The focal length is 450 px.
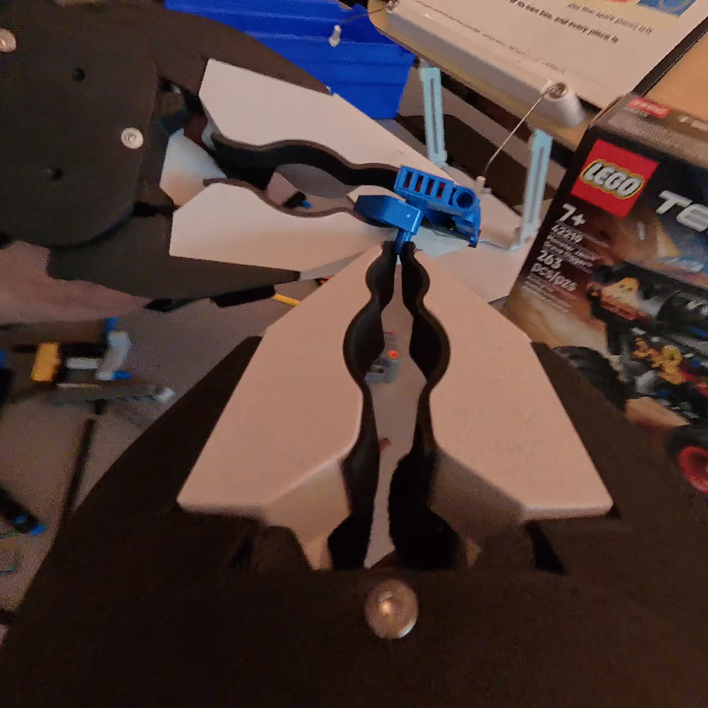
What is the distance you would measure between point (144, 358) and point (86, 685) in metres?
0.284

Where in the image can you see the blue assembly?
(432,204)

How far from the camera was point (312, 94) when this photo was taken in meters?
0.142

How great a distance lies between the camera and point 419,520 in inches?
10.07

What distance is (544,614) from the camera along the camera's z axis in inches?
2.02

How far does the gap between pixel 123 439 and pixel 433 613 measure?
0.262m

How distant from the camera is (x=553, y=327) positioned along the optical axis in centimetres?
26.6

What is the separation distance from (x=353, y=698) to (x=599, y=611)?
0.027m

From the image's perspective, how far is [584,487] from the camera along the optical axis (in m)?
0.066

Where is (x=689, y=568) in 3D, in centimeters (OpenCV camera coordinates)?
(4.3, 2.7, 5.7)

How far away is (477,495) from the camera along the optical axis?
0.069 meters

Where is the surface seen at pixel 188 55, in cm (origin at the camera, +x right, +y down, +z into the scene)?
(-5.1, -9.5, 13.7)

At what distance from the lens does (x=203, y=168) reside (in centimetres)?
16.2

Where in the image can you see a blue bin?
(312, 32)

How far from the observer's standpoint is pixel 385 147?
14.7 cm
